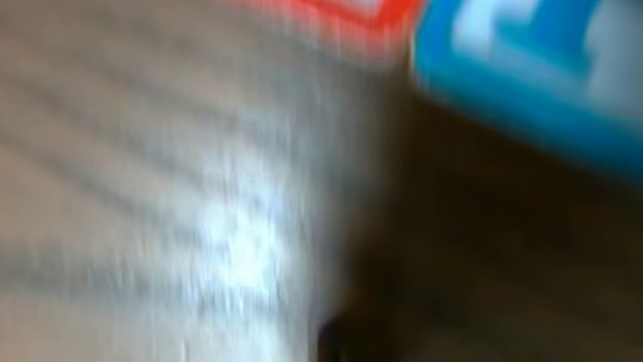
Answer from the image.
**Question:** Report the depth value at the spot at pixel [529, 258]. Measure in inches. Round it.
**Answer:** 4

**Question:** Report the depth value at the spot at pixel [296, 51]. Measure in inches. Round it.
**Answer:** 3

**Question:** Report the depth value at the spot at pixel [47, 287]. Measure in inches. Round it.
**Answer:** 4

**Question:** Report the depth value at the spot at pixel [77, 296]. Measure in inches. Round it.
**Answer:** 4

